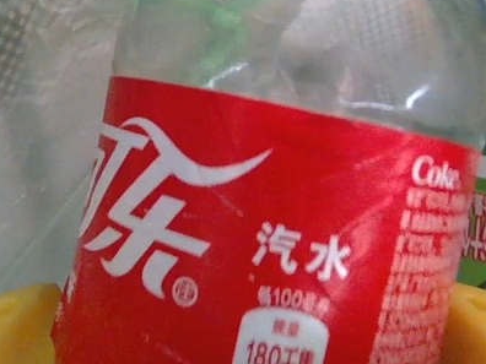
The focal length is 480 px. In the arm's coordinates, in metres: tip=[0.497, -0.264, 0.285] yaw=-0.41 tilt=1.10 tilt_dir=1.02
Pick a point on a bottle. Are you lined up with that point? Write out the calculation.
Bottle: at (269, 239)
Where the gripper would land, going straight down: (240, 306)
Error right in the picture ≈ -0.006 m, after correcting for the viewing angle (in raw pixels, the point is right of the landing spot)
Error up in the picture ≈ -0.001 m
Picture right, in the arm's axes = (cos(yaw), sin(yaw)) = (cos(-0.41), sin(-0.41)) = (0.917, -0.399)
Picture up, in the arm's axes = (-sin(yaw), cos(yaw)) = (0.399, 0.917)
Move = error right × picture right + error up × picture up = -0.006 × (0.917, -0.399) + (-0.001) × (0.399, 0.917) = (-0.006, 0.001) m
Target = tip + move = (0.497, -0.264) + (-0.006, 0.001) = (0.491, -0.263) m
Distance to move = √((-0.006)² + 0.001²) = 0.006 m
Lined up (within 0.02 m)? 0.006 < 0.02, so yes
